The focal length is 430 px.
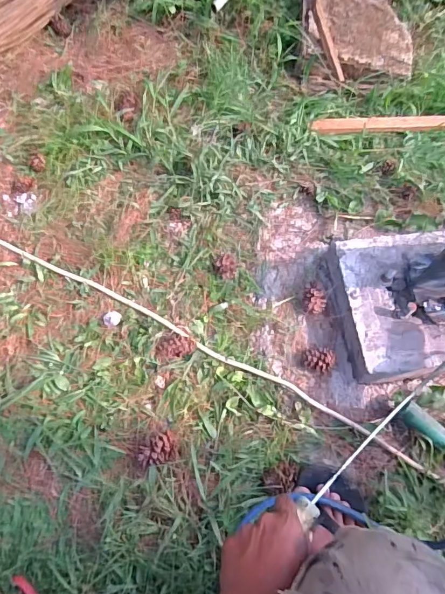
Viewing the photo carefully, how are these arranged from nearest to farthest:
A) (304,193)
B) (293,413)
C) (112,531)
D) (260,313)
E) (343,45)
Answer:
(112,531), (293,413), (260,313), (304,193), (343,45)

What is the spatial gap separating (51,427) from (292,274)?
495mm

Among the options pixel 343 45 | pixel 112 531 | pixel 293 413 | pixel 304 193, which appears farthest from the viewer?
pixel 343 45

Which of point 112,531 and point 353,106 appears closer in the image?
point 112,531

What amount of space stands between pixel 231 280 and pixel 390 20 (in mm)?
787

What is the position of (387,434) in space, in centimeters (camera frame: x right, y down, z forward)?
(27.0, 22.4, 70.0)

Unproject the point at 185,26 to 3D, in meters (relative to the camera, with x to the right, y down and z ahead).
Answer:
(-0.092, -0.668, 1.058)

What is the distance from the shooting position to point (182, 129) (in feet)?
3.073

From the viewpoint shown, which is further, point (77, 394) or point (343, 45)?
point (343, 45)

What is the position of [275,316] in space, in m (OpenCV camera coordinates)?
(0.095, 0.036, 0.775)

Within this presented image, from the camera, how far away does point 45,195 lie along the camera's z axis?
851 mm

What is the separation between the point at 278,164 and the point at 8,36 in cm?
73.9

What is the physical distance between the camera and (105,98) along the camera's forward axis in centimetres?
92.4

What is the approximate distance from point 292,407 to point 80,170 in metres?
0.619

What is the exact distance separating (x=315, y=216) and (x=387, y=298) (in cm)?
22.8

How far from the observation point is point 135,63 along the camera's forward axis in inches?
39.89

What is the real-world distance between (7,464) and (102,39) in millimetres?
973

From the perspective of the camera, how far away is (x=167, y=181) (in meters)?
0.882

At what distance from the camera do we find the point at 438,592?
0.739ft

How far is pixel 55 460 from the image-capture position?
0.665m

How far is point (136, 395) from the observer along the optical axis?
713 millimetres

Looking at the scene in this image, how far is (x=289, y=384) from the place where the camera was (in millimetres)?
719
